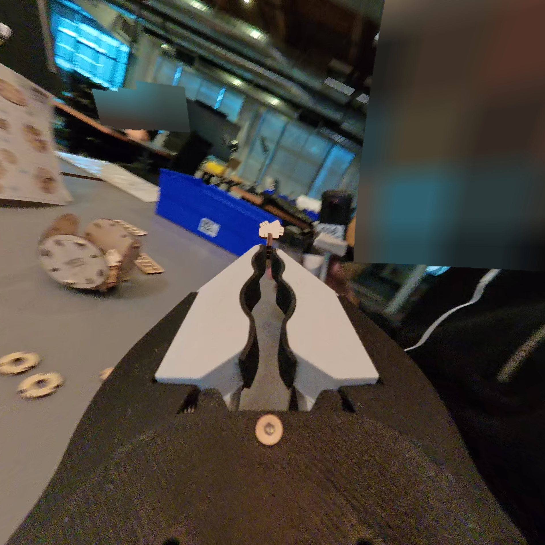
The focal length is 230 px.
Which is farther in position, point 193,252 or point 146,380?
point 193,252

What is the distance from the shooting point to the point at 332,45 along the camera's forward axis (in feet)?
11.784

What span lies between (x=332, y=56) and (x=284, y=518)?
209.52 inches

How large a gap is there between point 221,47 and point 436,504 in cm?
678.7

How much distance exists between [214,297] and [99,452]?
0.179 feet

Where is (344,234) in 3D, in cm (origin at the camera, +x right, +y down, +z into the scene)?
(10.6, -5.6, 33.9)

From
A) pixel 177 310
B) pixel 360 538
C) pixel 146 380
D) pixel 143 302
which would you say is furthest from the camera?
pixel 143 302

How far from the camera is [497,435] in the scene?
0.538 feet

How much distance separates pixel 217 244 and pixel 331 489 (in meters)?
0.537

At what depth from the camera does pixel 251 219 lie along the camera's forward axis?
1.652 ft

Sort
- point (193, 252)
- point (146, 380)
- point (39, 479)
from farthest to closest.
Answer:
point (193, 252) > point (39, 479) > point (146, 380)

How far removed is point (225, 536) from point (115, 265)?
0.265 m

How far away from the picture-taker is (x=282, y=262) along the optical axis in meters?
0.119

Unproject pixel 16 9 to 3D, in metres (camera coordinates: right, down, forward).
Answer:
(-0.367, -0.377, 0.331)

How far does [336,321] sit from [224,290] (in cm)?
4.7

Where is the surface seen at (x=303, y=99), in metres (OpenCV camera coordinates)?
(0.639, -3.587, 4.775)

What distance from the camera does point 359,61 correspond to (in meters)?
3.527

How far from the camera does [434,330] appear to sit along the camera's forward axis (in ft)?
0.877

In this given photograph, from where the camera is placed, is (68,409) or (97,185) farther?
(97,185)

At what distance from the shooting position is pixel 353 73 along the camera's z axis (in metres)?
3.765

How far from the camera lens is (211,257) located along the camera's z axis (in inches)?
18.48

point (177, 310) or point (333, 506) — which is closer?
point (333, 506)

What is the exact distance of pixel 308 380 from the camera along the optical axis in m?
0.070
